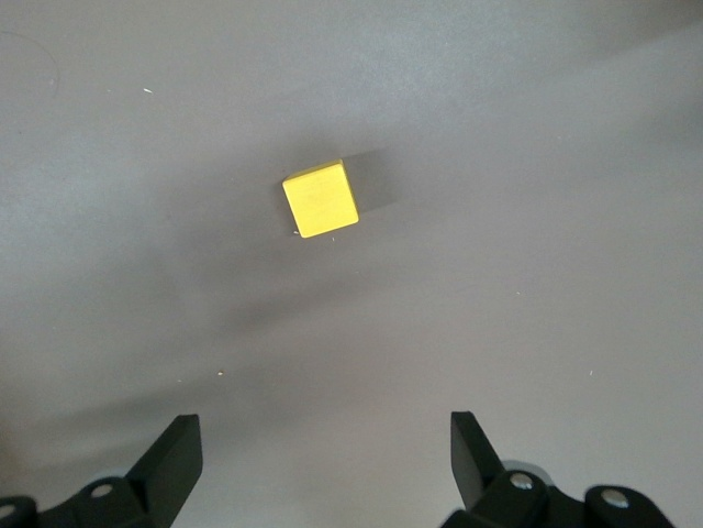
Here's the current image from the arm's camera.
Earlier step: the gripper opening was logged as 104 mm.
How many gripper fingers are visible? There are two gripper fingers visible.
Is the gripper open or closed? Open.
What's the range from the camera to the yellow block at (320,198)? 344 mm.
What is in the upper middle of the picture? It is a yellow block.
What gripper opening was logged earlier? The logged gripper opening was 104 mm.
